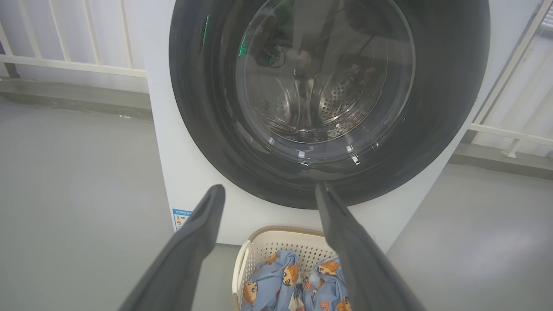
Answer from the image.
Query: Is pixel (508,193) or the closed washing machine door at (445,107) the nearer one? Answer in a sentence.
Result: It looks like the closed washing machine door at (445,107) is nearer.
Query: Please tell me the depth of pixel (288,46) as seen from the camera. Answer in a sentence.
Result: It's roughly 36.3 cm from the lens.
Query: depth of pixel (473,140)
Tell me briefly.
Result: About 148.7 cm from the camera.
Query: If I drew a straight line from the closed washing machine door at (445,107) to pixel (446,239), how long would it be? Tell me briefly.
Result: Approximately 66.5 cm.
